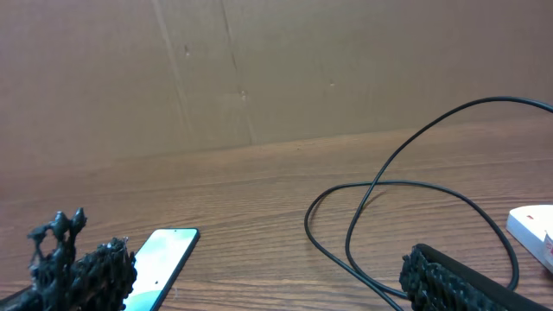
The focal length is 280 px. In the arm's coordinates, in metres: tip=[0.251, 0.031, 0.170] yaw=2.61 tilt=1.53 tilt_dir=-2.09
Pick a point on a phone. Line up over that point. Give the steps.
Phone: at (166, 250)
Going straight down, the gripper lands: below the picture
Gap right in the picture: about -0.178 m
Gap up in the picture: about 0.202 m
Picture right, in the arm's axes = (cos(yaw), sin(yaw)) = (cos(2.61), sin(2.61)) = (-0.862, 0.507)
Picture up, in the arm's axes = (-sin(yaw), cos(yaw)) = (-0.507, -0.862)
Move = gap right * picture right + gap up * picture up = -0.178 * (-0.862, 0.507) + 0.202 * (-0.507, -0.862) = (0.051, -0.264) m
Goal = tip + move = (0.251, 0.031) + (0.051, -0.264) = (0.302, -0.233) m
Distance to move = sqrt(0.051^2 + (-0.264)^2) = 0.269 m
Lined up before moving (within 0.02 m)? 0.269 >= 0.02, so no
